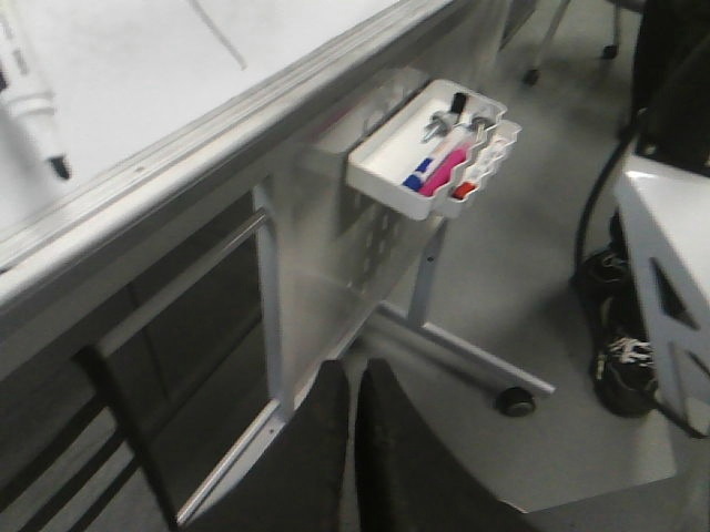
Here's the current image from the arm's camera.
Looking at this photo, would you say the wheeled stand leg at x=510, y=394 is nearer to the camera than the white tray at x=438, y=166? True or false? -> False
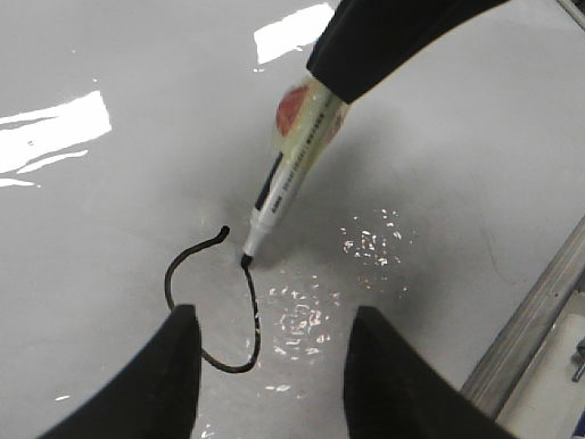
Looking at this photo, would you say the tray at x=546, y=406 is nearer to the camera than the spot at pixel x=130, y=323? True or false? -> False
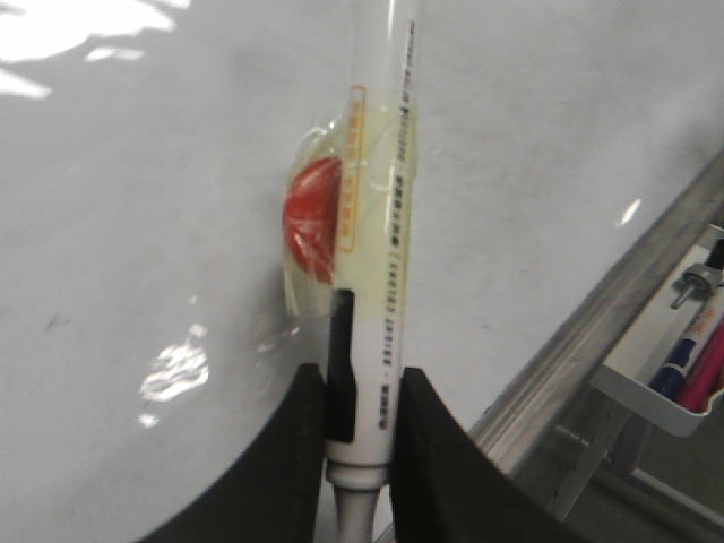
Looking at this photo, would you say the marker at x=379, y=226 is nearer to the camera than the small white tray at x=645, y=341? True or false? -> True
